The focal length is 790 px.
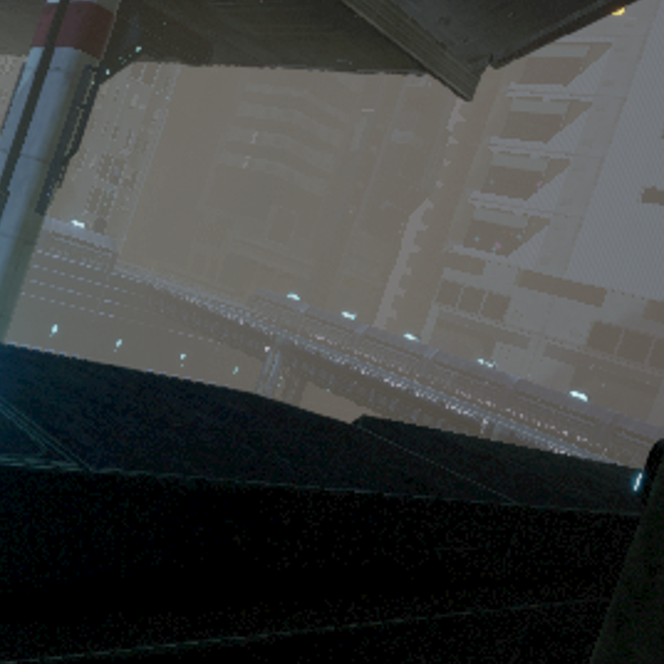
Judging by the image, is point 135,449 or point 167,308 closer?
point 135,449

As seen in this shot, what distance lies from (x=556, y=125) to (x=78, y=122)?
74.5 meters

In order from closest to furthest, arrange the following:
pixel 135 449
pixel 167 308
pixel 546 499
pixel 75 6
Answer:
pixel 135 449 < pixel 546 499 < pixel 75 6 < pixel 167 308

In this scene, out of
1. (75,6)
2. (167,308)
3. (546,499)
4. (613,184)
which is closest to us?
(546,499)

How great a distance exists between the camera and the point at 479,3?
1540cm

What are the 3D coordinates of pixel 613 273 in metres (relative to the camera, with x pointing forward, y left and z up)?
(78.03, -24.39, 5.60)

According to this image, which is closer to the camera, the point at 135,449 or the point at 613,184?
the point at 135,449

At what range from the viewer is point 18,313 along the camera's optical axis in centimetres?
4691

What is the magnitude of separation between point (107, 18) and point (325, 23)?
4.76m

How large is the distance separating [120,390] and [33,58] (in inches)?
667

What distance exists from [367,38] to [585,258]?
66.7 m

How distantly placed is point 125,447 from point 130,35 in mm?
17988

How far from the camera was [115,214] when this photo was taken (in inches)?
2690

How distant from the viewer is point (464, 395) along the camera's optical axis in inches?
2340

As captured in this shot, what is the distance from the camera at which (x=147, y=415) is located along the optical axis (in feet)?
8.33

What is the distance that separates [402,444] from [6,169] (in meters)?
15.3

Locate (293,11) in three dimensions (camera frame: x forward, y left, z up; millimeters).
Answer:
(16197, 865, 6690)

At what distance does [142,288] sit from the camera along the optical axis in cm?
5359

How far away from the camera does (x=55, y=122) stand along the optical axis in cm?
1623

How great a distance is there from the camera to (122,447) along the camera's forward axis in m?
2.05

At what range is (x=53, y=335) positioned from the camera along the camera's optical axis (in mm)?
49329

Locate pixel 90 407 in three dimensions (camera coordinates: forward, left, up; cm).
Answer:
(234, 74, -23)
